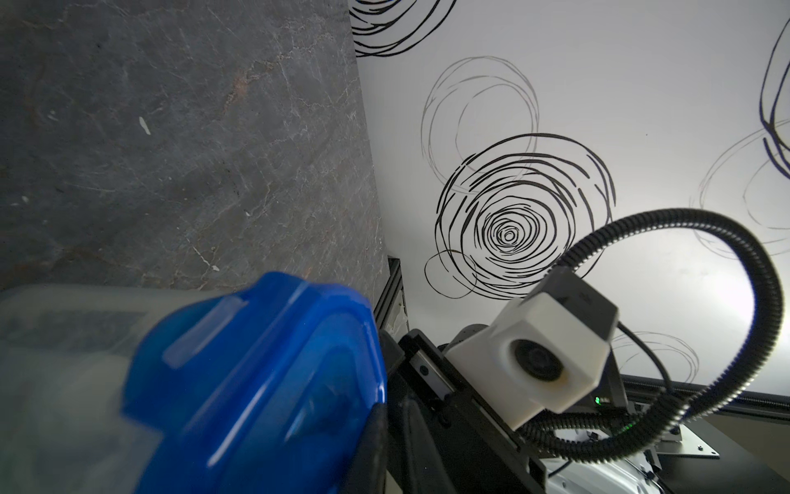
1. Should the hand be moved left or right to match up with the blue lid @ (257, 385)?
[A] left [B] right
A
